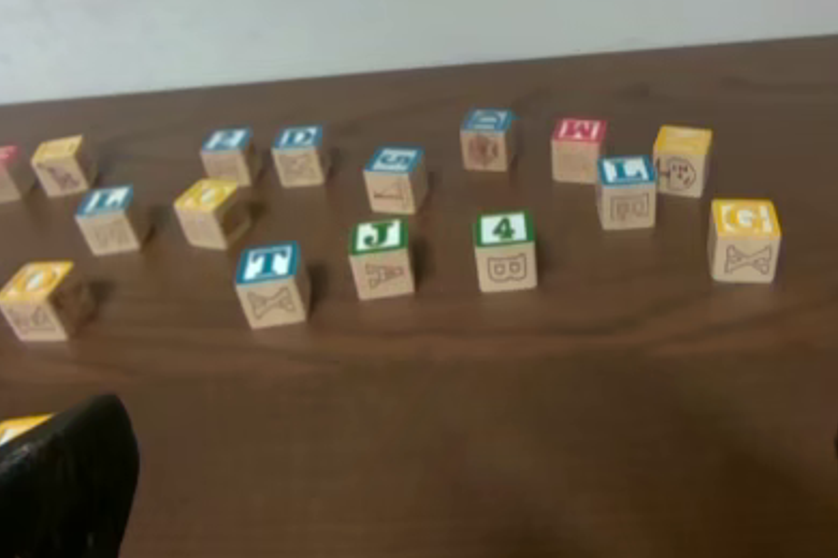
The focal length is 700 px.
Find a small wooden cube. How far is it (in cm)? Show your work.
Position in the image: (746, 230)
Endpoints: (744, 200), (744, 282)
Size in pixels = 282 - 200 = 82 px
True size ≈ 4.1 cm
Distance = focal length * true size / size in pixels = 700 * 4.1 / 82 = 35.0 cm
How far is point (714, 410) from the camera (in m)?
0.289
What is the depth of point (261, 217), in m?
0.447
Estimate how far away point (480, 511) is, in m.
0.264
